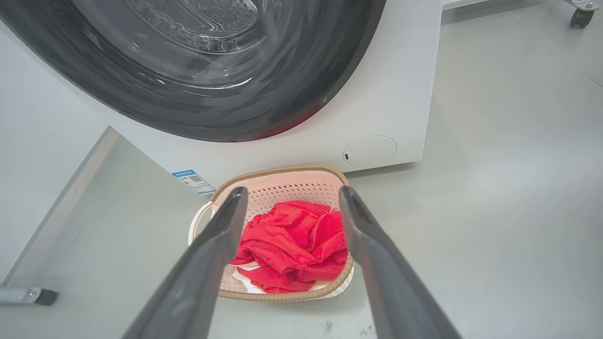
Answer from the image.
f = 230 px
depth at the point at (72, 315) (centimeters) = 64.4
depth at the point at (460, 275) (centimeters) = 40.1
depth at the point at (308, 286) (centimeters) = 40.8
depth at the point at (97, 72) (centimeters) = 35.8
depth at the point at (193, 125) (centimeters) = 42.0
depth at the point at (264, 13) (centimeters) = 32.4
